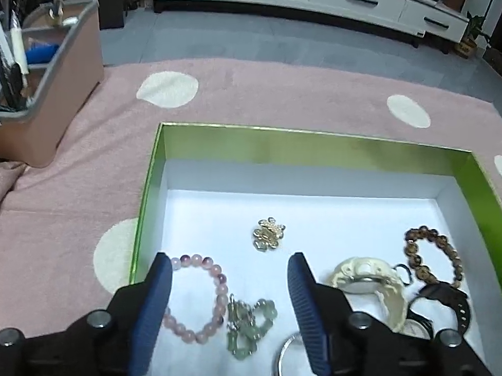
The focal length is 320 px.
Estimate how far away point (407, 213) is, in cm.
26.3
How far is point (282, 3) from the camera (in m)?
1.507
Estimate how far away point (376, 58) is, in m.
1.472
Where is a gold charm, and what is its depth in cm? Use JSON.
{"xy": [269, 232], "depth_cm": 23.1}
